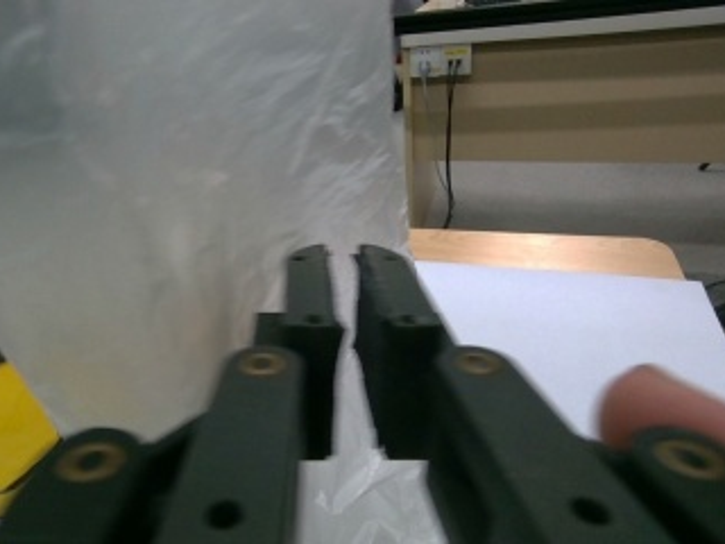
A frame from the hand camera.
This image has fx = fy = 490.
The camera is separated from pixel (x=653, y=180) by 213.4 cm.
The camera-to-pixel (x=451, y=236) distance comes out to 54.3 cm.
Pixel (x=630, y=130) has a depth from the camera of 145.3 cm.
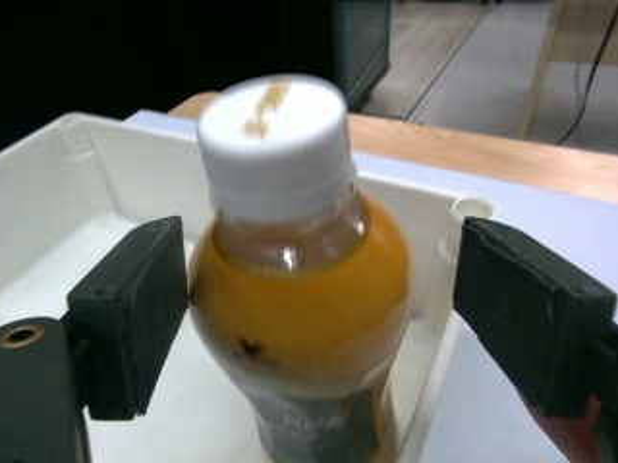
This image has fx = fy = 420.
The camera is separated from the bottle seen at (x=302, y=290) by 7.8 cm.
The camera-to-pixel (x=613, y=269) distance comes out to 25.0 cm.
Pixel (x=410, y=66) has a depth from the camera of 218.2 cm.
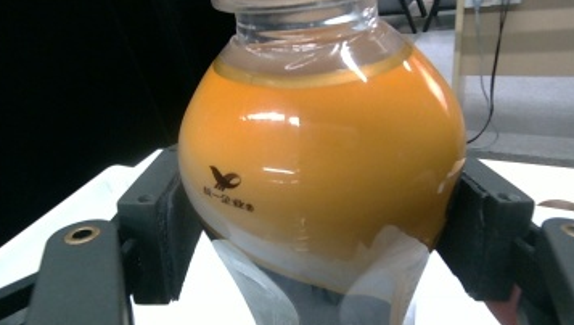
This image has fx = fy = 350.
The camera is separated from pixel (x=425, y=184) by 6.5 cm.
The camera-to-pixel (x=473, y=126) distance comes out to 158.2 cm.
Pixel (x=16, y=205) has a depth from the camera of 102.0 cm.
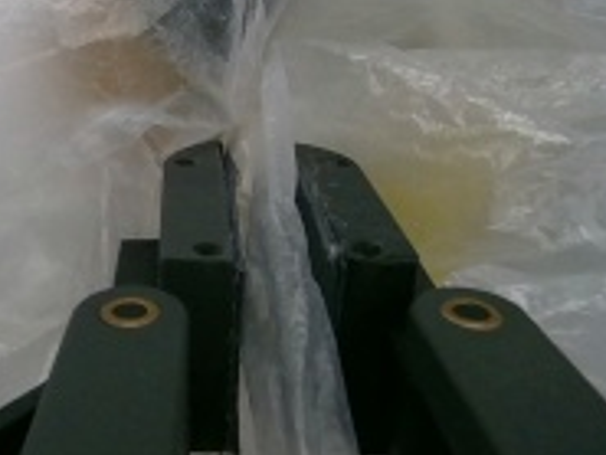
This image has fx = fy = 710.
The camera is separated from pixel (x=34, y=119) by 14.8 cm.
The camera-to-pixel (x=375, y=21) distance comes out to 16.7 cm.
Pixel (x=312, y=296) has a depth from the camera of 8.5 cm.
